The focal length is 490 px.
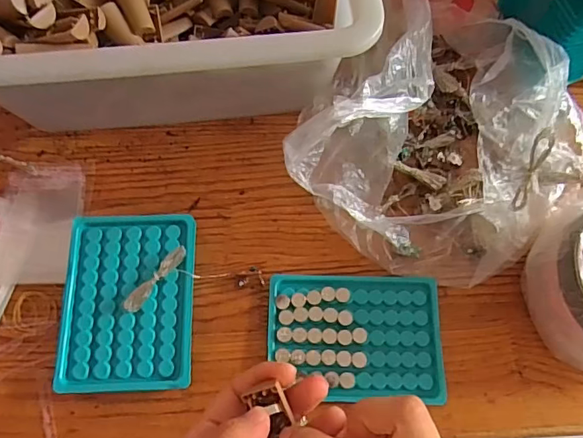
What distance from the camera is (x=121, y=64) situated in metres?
0.316

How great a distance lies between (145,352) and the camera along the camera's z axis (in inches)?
14.19

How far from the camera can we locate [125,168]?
425 mm

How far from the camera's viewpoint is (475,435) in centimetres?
35.9

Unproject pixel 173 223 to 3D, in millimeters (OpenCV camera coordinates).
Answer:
(-94, 3, 391)

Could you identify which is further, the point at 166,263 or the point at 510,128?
the point at 510,128

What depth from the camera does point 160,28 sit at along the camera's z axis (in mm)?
370

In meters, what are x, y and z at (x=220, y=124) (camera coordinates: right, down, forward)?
(-0.064, -0.085, 0.442)

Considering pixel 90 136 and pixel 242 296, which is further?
pixel 90 136

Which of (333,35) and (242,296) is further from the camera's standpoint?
(242,296)

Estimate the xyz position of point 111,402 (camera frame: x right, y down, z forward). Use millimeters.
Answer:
(-133, 136, 364)

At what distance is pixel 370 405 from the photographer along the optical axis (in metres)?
0.223

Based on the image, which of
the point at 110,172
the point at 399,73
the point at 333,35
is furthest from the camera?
the point at 110,172

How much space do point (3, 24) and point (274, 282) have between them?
269mm

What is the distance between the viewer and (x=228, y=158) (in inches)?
16.92

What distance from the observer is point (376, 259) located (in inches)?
15.25

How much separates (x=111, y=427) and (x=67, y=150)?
0.232 metres

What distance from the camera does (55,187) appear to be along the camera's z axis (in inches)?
16.39

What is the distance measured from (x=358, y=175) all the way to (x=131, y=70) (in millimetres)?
178

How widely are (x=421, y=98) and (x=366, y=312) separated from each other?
167mm

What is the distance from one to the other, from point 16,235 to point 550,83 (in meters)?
0.416

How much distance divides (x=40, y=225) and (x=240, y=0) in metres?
0.243

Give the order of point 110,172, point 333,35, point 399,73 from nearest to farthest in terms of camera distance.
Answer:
point 333,35 < point 399,73 < point 110,172
